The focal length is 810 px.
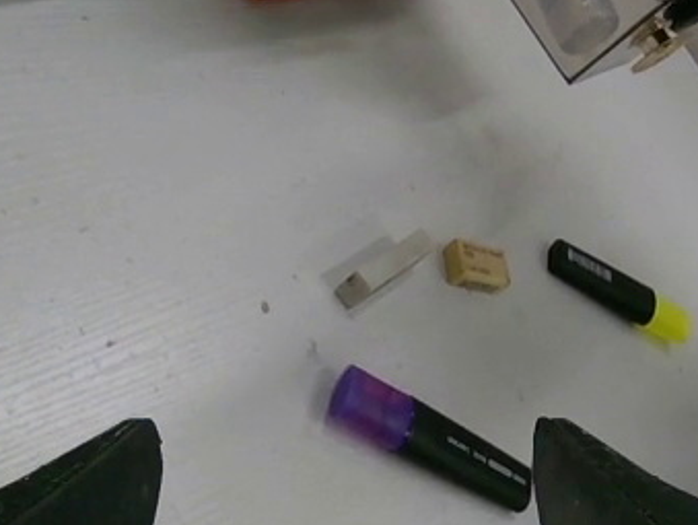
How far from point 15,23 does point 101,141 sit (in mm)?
61

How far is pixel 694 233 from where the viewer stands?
58.8 cm

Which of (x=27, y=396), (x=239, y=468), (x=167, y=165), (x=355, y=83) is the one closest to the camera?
(x=27, y=396)

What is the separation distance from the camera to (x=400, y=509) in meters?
0.329

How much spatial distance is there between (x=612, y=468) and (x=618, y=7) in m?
0.336

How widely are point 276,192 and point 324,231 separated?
2.8cm

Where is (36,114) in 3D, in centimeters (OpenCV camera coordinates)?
(-12.4, -5.8, 33.0)

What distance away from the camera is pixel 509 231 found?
465 mm

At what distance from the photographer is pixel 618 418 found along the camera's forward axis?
0.436 metres

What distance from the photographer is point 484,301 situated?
42.2 centimetres

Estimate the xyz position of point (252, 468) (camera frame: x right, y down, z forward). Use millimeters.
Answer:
(-37, 78, 302)

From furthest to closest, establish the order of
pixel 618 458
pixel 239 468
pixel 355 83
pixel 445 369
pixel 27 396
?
pixel 355 83, pixel 445 369, pixel 239 468, pixel 27 396, pixel 618 458

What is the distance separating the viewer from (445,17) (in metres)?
0.538

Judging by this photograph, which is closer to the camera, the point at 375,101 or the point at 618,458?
the point at 618,458

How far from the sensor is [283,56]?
1.410ft

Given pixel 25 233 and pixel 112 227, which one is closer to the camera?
pixel 25 233

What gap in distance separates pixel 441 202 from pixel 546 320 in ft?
0.286

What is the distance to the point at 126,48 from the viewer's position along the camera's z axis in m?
0.374

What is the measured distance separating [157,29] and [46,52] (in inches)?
2.34

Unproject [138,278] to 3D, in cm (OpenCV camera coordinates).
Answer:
(-8.2, 0.7, 31.7)

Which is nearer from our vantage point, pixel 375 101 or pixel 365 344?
pixel 365 344

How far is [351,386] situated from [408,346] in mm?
57

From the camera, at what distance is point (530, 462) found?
1.256ft
